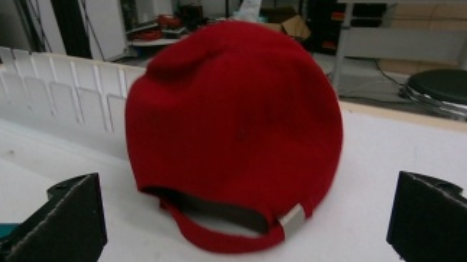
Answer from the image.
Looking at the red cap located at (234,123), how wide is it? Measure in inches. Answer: 5.9
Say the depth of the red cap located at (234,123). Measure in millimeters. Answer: 195
